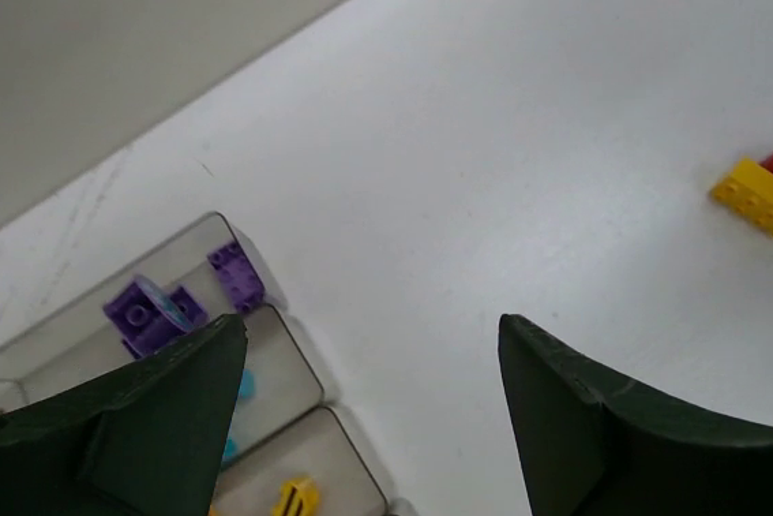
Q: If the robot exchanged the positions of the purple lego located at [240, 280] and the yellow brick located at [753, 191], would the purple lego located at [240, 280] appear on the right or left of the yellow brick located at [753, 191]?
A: Right.
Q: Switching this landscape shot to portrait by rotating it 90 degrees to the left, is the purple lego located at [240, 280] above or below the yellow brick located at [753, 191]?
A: Below.
